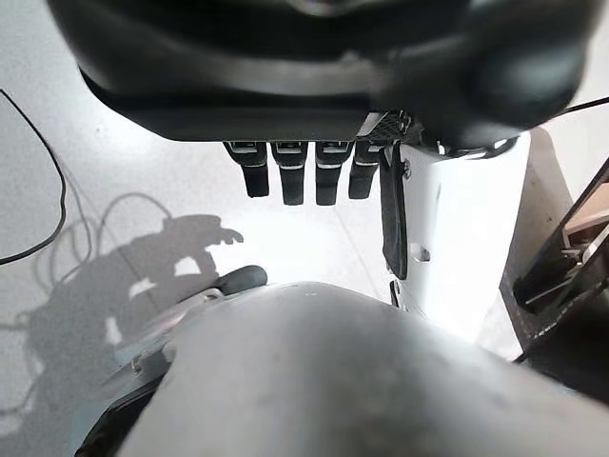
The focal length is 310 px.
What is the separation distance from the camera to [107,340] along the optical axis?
0.569 m

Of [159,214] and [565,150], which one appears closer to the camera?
[159,214]

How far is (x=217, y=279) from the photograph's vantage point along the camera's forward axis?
625mm

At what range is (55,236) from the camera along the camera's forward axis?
0.558 meters

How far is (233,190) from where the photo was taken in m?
0.641

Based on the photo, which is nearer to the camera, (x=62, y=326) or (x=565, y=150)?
(x=62, y=326)

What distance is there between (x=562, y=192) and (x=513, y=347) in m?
0.434

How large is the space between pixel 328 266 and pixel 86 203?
1.587 feet

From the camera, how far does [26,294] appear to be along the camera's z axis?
542 millimetres

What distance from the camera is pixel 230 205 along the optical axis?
638 mm

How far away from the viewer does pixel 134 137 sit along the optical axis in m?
0.599

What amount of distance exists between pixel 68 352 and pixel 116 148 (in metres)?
0.380

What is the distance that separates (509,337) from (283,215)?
0.649 metres

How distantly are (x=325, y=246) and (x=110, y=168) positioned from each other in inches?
17.64

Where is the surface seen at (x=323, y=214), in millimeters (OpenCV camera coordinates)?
(25, -20, 687)

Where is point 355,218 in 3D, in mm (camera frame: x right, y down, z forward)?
(100, -12, 706)

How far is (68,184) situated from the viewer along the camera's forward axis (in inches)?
22.30

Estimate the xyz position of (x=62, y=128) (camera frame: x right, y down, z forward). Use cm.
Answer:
(-45.6, -17.6, 56.9)

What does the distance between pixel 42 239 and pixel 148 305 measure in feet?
0.705

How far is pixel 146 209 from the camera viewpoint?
597 mm
